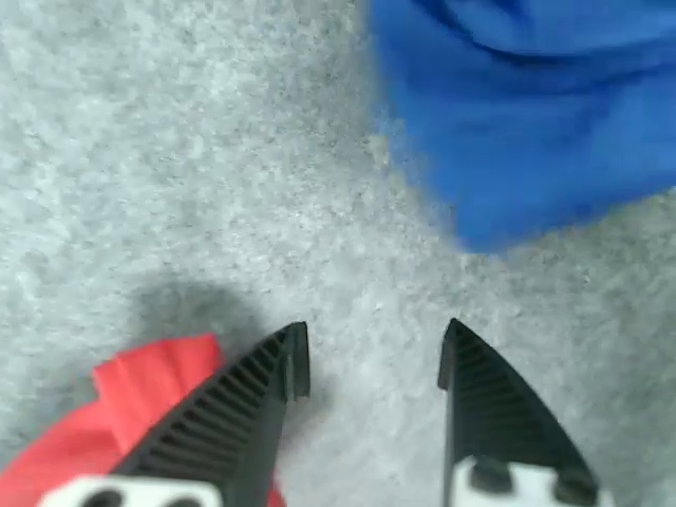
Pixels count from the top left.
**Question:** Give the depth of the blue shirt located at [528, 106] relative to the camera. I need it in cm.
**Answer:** 17.1 centimeters from the camera.

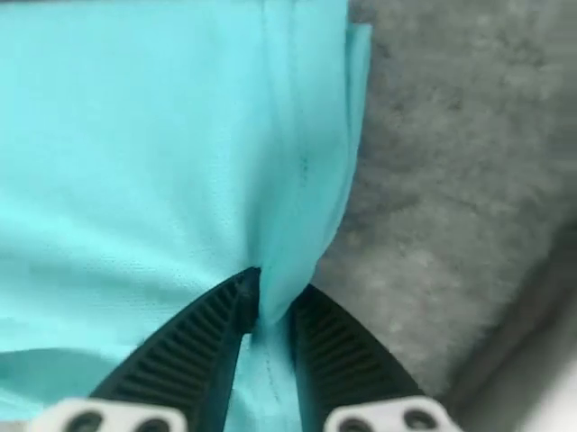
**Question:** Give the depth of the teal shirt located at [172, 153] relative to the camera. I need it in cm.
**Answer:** 11.6 centimeters from the camera.

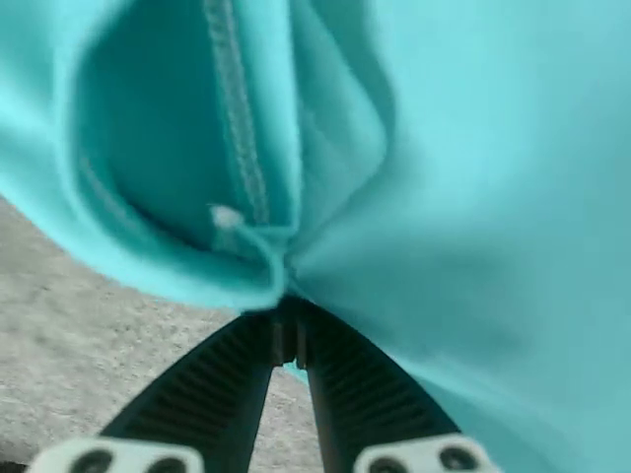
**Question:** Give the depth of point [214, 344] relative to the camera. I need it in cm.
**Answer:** 10.5 centimeters from the camera.

